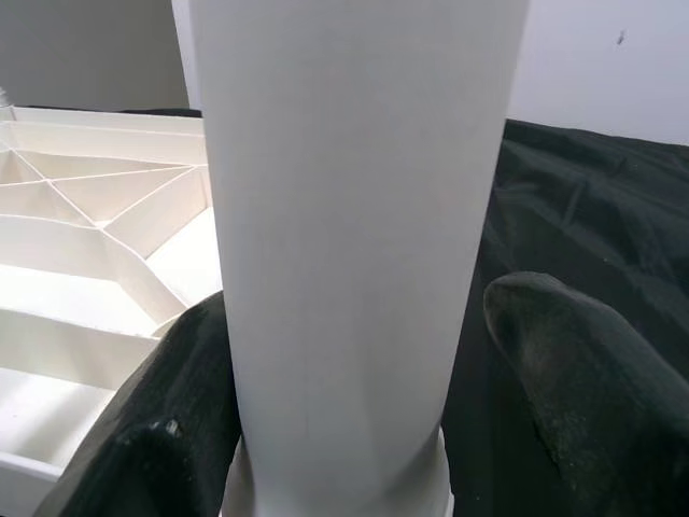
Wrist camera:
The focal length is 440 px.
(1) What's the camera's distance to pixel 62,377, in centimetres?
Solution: I'd estimate 16.3 centimetres.
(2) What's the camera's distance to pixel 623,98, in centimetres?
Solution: I'd estimate 40.6 centimetres.
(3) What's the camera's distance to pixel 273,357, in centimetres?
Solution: I'd estimate 6.0 centimetres.
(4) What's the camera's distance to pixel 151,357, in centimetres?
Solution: I'd estimate 6.6 centimetres.
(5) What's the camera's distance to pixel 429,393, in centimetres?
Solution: I'd estimate 6.8 centimetres.
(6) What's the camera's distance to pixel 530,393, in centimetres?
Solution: I'd estimate 7.9 centimetres.
